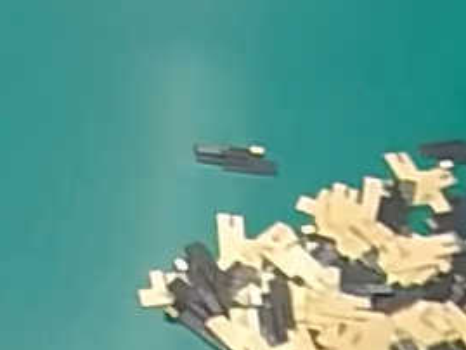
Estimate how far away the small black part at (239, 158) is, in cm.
49.4
